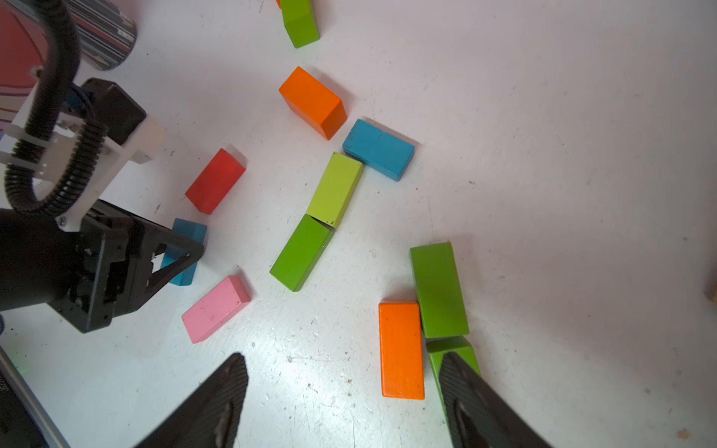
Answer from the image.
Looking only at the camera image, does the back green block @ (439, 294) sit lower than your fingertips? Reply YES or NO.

NO

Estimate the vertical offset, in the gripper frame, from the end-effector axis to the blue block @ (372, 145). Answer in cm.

up by 4.6

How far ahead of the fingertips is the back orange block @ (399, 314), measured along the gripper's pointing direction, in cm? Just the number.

7.3

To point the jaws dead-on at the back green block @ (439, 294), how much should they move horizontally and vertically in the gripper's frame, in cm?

right by 6.5, down by 3.4

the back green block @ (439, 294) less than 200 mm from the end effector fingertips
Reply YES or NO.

YES

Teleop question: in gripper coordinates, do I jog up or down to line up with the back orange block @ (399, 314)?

down

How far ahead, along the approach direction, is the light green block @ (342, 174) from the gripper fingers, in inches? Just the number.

6.3

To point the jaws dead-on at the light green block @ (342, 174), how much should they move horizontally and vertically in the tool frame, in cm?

left by 0.6, up by 2.3

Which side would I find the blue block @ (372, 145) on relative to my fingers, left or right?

right

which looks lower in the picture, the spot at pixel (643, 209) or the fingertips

the fingertips

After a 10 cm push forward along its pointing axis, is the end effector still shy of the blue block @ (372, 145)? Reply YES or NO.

YES

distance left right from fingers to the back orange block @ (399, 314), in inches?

right by 1.5

